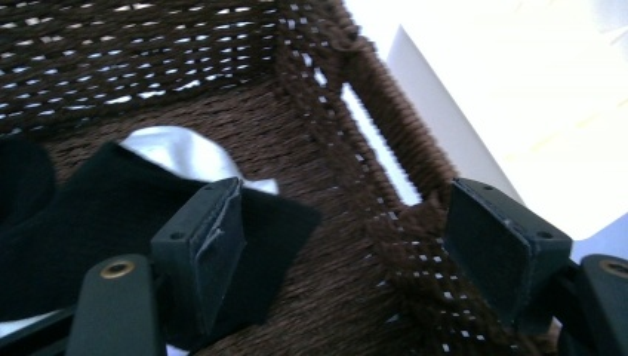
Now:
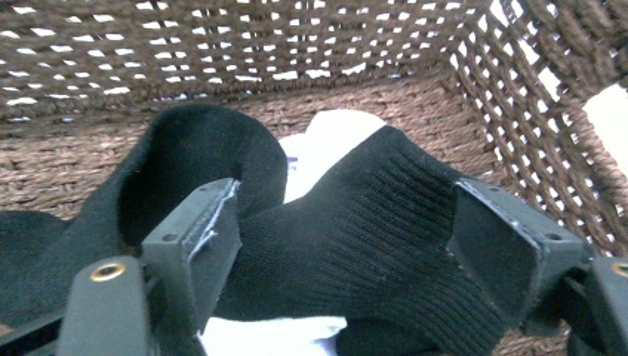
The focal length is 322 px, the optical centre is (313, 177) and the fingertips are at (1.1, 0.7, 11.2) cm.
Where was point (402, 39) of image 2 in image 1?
[214, 55]
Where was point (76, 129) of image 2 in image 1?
out of view
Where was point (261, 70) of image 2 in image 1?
[90, 98]
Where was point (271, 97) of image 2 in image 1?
[106, 121]
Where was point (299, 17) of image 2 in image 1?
[94, 50]
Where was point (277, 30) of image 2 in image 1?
[79, 64]
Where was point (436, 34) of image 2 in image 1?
[247, 47]
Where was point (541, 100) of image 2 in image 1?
[321, 94]
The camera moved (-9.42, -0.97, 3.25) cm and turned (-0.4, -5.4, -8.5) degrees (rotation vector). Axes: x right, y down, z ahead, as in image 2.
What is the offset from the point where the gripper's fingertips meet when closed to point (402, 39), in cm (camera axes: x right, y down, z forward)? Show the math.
In image 1: (214, 55)
Lens distortion: small
Without the rotation = (214, 55) rotated by (0.4, 5.4, 8.5) degrees = (265, 44)
Parallax in x = 265 - 402 = -137 px
Pixels from centre = 265 - 313 = -48 px
Depth = (focal length · move right - pixels from centre · move ahead) / parallax = (322 · (-9.42) - (-48) · 3.25) / (-137) = (-3033.24 - (-156)) / (-137) = -2877.24 / (-137) = 21.0 cm
Right of the camera = (x - centre x) · depth / focal length = (402 - 313) · 21.0 / 322 = 5.8 cm
Down from the camera = (y - centre y) · depth / focal length = (39 - 177) · 21.0 / 322 = -9.0 cm
From the fingertips = (right, down, depth) - fingertips = (5.8, -9.0, 21.0) - (1.1, 0.7, 11.2) = (4.7, -9.7, 9.8) cm
Would the fingertips close on that exact spot? no
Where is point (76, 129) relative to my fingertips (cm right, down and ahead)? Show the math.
In image 1: out of view, so can't triangulate
Estimated depth ≈ 18.8 cm
Right of the camera ≈ -14.0 cm
Down from the camera ≈ -2.8 cm
From the fingertips = (right, down, depth) - fingertips = (-14.0, -2.8, 18.8) - (1.1, 0.7, 11.2) = (-15.1, -3.5, 7.6) cm
Would the fingertips close on that exact spot? no
